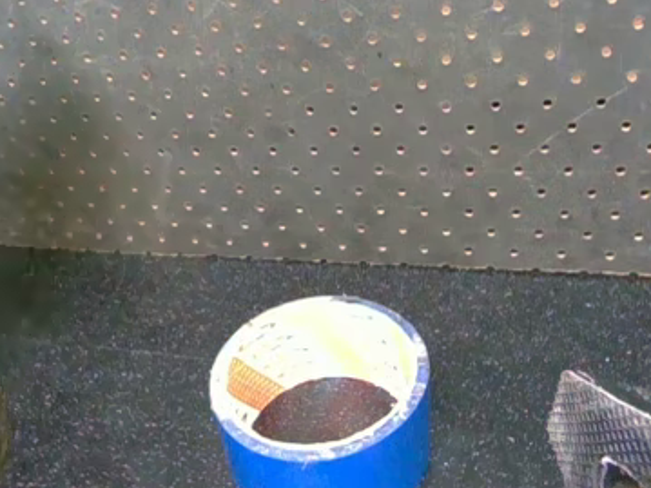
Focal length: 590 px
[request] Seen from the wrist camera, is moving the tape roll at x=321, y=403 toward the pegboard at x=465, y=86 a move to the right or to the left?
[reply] right
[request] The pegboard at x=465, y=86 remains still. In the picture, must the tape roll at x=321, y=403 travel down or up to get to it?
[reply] up
